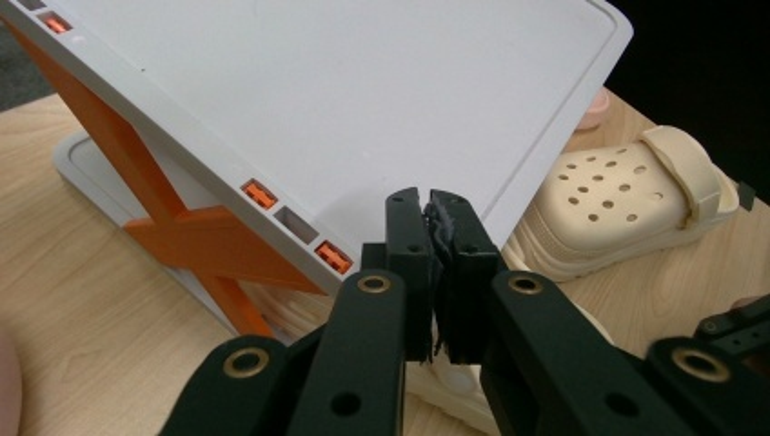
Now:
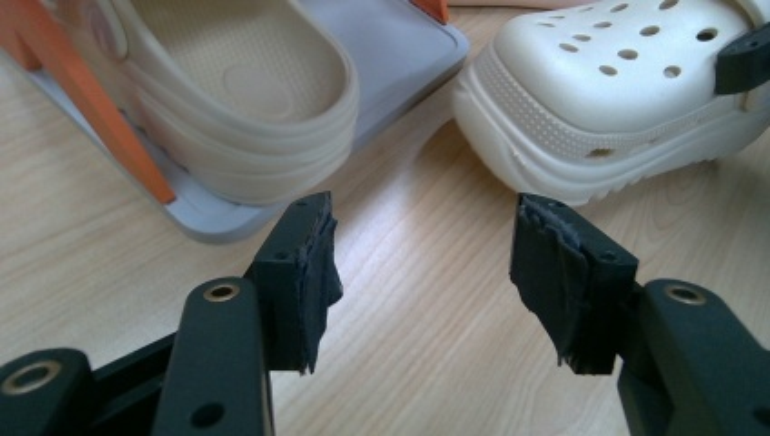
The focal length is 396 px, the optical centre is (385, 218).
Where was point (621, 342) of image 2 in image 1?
on the gripper
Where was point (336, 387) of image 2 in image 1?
out of view
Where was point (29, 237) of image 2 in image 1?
hidden
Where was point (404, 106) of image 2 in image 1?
hidden
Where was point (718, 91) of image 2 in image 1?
moved
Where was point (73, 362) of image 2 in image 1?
on the gripper
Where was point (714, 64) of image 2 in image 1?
moved
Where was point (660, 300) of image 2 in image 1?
on the gripper
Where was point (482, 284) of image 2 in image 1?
hidden
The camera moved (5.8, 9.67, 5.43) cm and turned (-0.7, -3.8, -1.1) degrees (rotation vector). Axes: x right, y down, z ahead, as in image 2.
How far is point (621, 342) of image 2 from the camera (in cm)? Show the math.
Match in image 1: it moves with the camera, so can't triangulate
Depth by eye ≈ 7.6 cm
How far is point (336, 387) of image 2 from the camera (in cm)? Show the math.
Match in image 1: out of view, so can't triangulate
Depth by eye ≈ 17.0 cm
